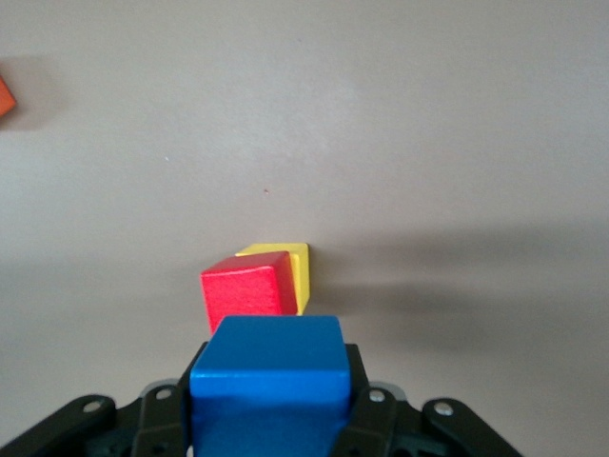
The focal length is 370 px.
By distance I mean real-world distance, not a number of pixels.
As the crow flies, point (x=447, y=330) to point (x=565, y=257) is 11 centimeters.
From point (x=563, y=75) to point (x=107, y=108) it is 38 centimeters.
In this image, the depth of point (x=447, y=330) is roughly 31 centimeters.
